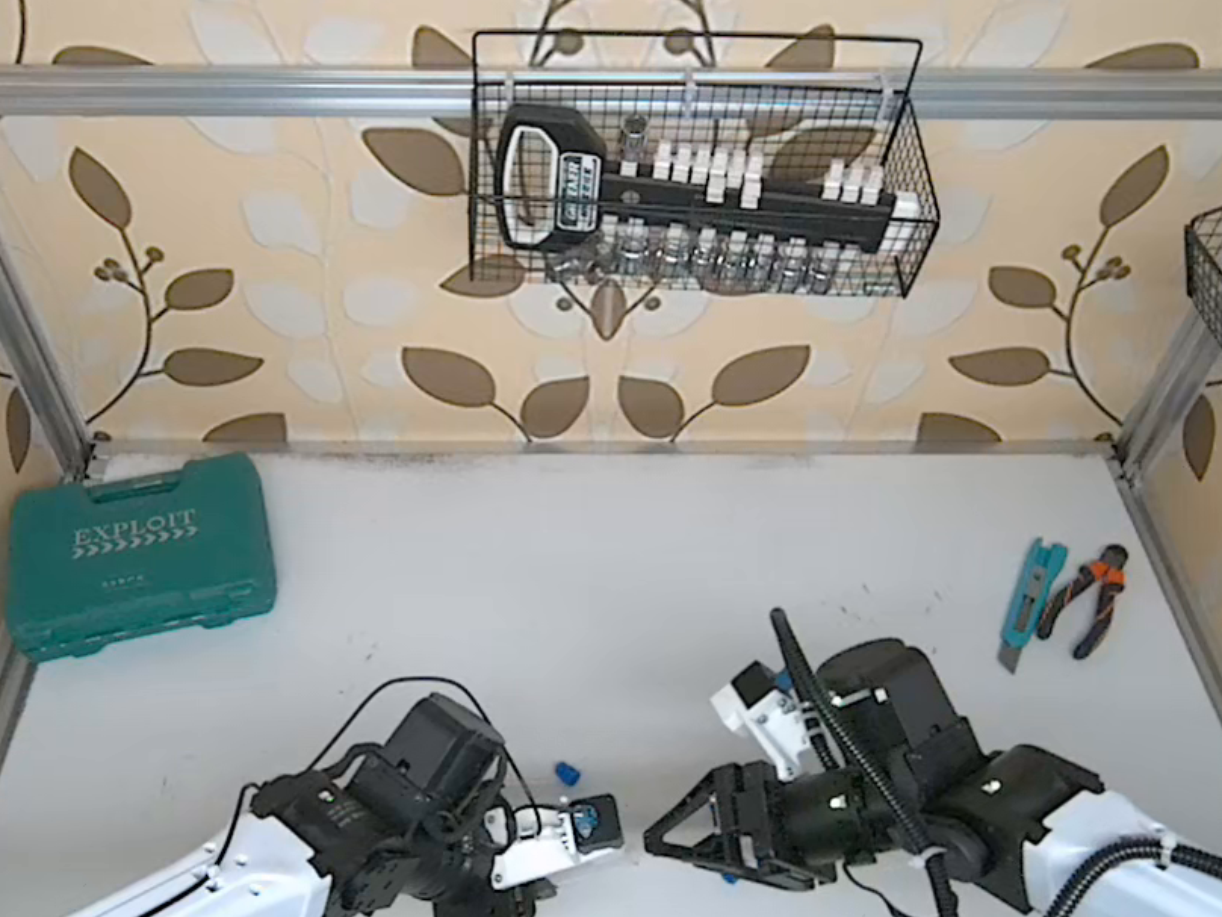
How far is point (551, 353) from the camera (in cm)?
116.9
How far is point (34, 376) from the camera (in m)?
1.16
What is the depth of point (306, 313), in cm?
112.5
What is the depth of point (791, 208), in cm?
83.8
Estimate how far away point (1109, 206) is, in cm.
103.2
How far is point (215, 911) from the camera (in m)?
0.53
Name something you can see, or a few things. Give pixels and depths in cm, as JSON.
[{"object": "teal utility knife", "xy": [1027, 596], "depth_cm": 109.3}, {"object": "orange black pliers", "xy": [1106, 577], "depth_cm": 109.9}, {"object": "green plastic tool case", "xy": [108, 556], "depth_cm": 107.4}, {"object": "black socket holder set", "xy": [555, 174], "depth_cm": 85.1}]
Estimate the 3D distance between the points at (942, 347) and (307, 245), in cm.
65.7
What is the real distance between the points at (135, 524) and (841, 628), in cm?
69.9
